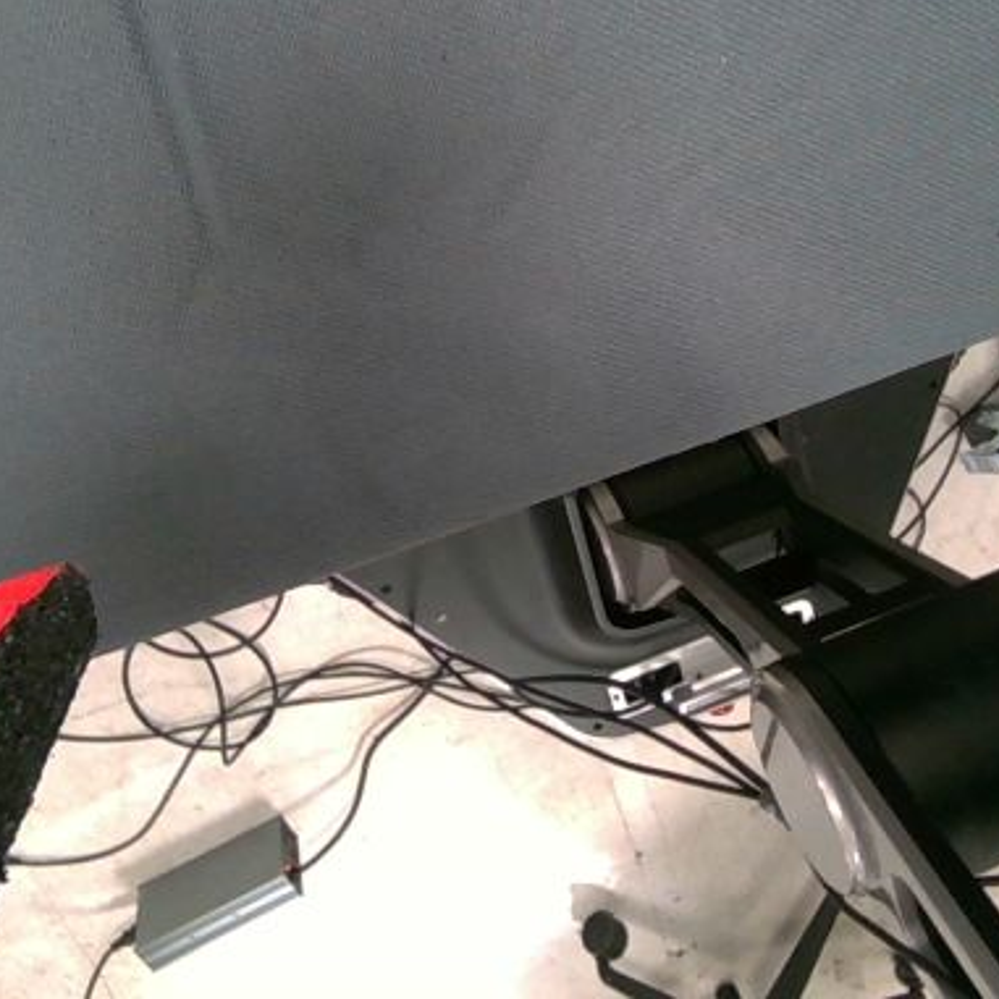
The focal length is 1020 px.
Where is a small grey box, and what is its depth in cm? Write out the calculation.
Position in the image: (239, 879)
Endpoints: (138, 930), (297, 850)
Size in pixels = sqrt((297 - 138)^2 + (930 - 850)^2) = 178 px
Actual size ≈ 20.5 cm
Depth = focal length * actual size / size in pixels = 1020 * 20.5 / 178 = 117.5 cm
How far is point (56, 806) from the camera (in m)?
1.165
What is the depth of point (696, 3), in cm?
16.3
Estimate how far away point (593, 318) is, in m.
0.180
